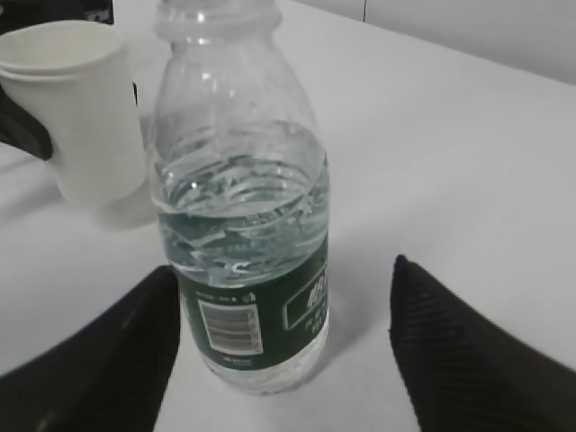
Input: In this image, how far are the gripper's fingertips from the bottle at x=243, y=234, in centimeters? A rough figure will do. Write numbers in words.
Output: three centimetres
